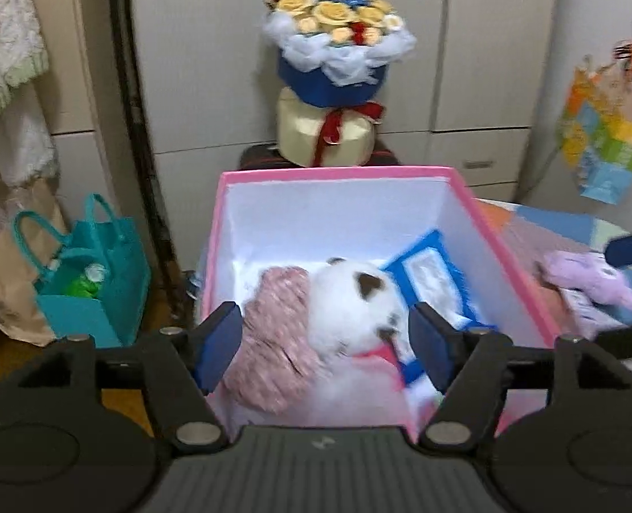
1. Say the depth of the spot at (147, 126). [inches] A rough figure will do.
35 inches.
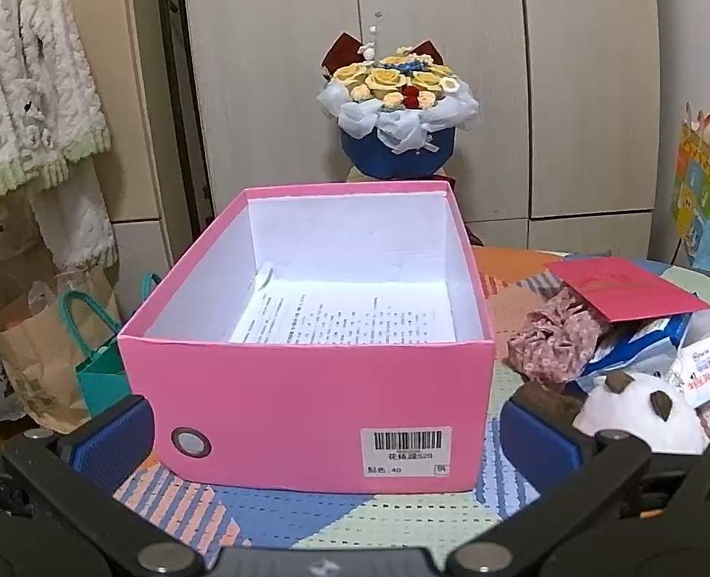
2. Say the depth of the spot at (490, 173). [inches] A rough figure will do.
45 inches.
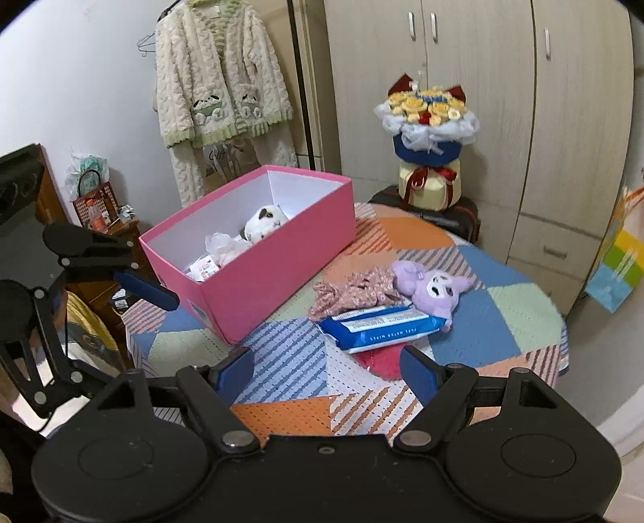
3. Say the depth of the spot at (138, 186). [inches] A rough figure will do.
54 inches.
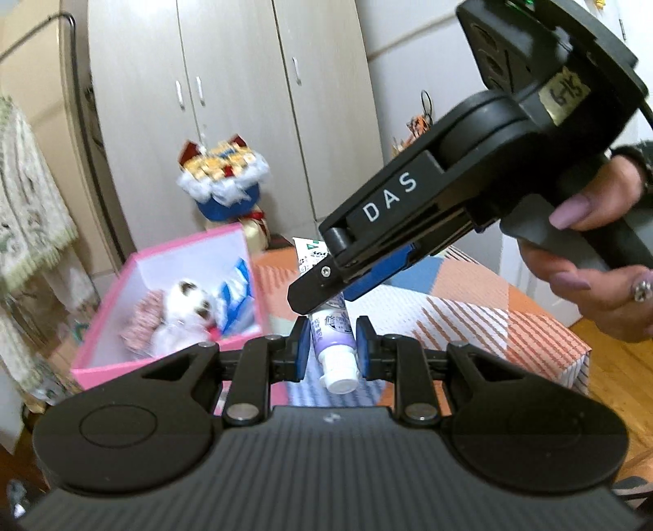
4. Say the depth of the spot at (445, 109). [inches] A rough figure will do.
31 inches.
